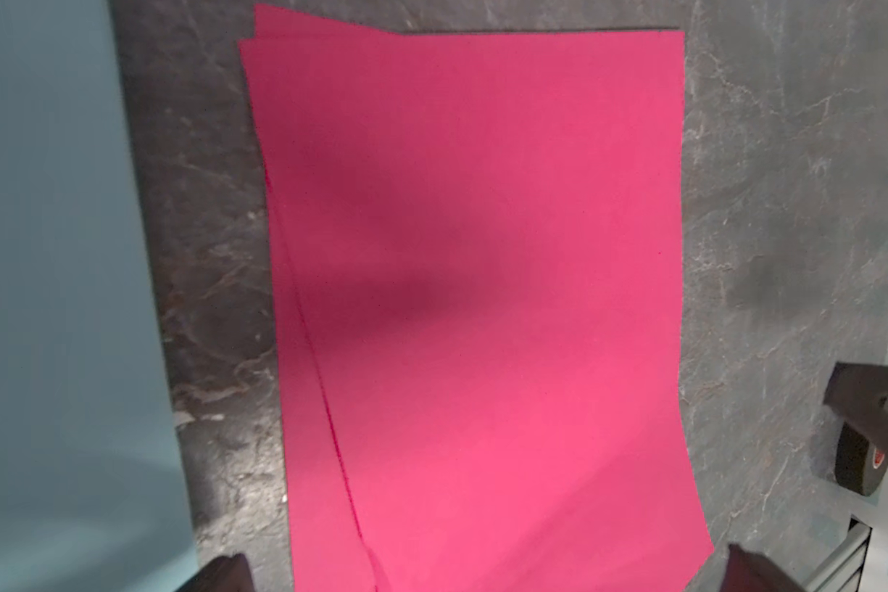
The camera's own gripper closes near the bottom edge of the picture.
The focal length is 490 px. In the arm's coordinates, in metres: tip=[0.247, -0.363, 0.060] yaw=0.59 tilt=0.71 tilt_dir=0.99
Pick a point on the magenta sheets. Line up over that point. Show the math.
Magenta sheets: at (478, 306)
Spot straight below the gripper: (374, 486)
Error right in the image: about 0.033 m
Error up in the image: about 0.043 m
Image right, in the arm's axes = (cos(yaw), sin(yaw)) = (cos(0.59), sin(0.59)) = (0.831, 0.556)
Image up, in the arm's axes = (-sin(yaw), cos(yaw)) = (-0.556, 0.831)
Move = error right * image right + error up * image up = 0.033 * (0.831, 0.556) + 0.043 * (-0.556, 0.831) = (0.004, 0.054) m
New position = tip + move = (0.247, -0.363) + (0.004, 0.054) = (0.251, -0.309) m
Distance to move = sqrt(0.004^2 + 0.054^2) = 0.054 m
Lined up before the move (within 0.02 m)? 0.054 >= 0.02, so no
